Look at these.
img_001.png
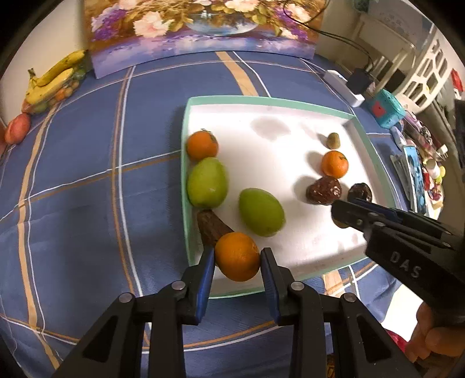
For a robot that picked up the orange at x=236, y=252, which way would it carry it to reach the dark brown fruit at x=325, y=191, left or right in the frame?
right
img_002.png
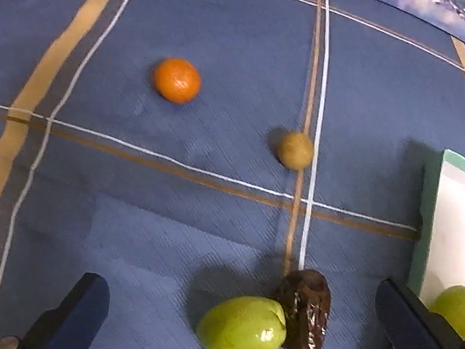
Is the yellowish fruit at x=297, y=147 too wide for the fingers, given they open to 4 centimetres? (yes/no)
no
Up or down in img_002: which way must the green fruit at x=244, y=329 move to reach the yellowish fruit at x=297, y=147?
up
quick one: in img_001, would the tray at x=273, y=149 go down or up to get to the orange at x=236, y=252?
down
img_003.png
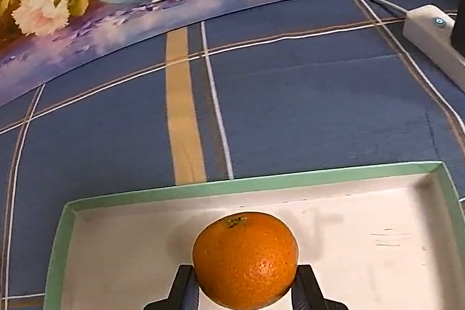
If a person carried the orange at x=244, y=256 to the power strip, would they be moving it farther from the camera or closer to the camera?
farther
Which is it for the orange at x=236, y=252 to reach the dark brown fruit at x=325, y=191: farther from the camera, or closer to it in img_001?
farther
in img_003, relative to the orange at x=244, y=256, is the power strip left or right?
right
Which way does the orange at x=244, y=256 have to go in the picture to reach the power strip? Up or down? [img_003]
up
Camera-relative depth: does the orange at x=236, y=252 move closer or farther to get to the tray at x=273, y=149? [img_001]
farther
